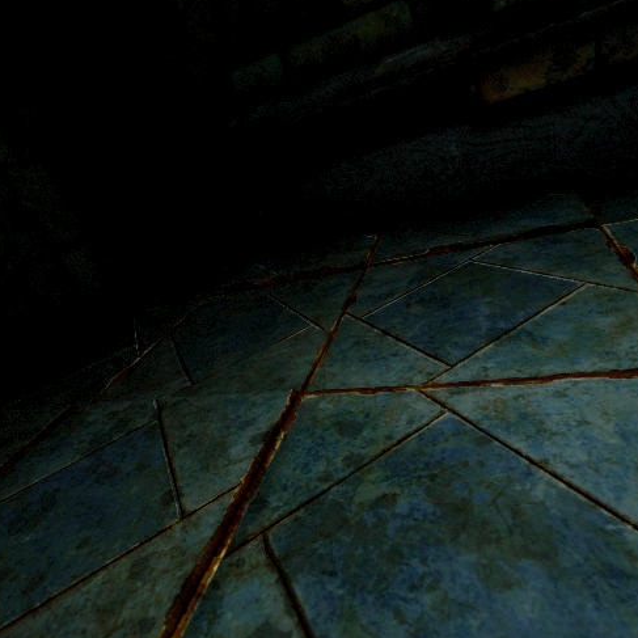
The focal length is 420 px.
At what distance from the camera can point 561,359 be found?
106 centimetres

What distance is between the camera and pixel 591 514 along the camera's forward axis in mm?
707

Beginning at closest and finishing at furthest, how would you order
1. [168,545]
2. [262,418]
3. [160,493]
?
1. [168,545]
2. [160,493]
3. [262,418]

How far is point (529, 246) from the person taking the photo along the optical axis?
5.56 feet

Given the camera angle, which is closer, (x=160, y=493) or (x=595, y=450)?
(x=595, y=450)

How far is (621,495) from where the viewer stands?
2.35ft

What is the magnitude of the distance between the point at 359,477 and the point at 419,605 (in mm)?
294

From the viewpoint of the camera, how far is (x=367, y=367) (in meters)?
1.31

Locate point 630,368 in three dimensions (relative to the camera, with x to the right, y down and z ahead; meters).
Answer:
(0.72, 0.12, 0.96)

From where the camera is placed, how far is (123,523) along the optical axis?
1000 millimetres

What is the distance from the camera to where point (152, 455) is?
1.20 metres

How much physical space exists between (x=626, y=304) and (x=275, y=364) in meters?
1.09

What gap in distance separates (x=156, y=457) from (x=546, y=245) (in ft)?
5.23

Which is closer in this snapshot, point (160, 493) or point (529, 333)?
point (160, 493)

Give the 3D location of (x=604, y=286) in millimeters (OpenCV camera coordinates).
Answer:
(880, -100, 1282)

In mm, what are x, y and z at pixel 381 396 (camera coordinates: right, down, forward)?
(175, 215, 1160)

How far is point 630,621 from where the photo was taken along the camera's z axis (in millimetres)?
568

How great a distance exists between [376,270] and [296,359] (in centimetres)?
73

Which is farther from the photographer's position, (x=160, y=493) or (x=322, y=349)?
(x=322, y=349)

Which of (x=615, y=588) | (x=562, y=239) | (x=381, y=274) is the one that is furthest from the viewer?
(x=381, y=274)

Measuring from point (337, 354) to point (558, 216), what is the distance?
1.17 meters

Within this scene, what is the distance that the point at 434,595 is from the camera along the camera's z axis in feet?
2.22

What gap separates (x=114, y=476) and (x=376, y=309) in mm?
1034
